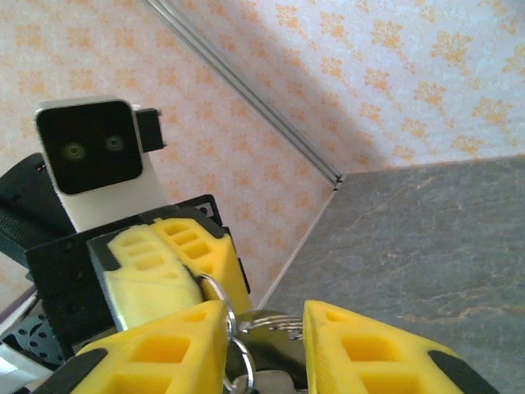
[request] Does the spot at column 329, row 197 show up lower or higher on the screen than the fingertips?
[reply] higher
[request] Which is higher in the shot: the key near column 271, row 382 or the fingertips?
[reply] the fingertips
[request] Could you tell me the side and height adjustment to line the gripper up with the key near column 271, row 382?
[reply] 0.1cm to the right / 2.6cm down
